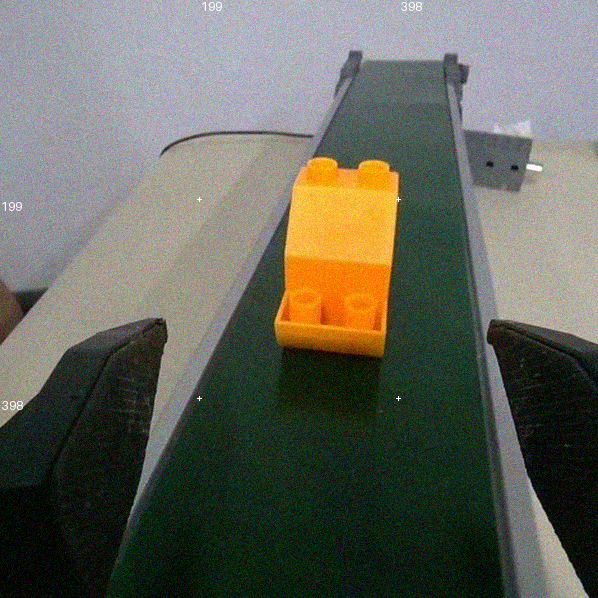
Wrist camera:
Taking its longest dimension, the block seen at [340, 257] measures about six centimetres.
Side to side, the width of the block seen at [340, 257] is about three centimetres.
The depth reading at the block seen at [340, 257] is fourteen centimetres.
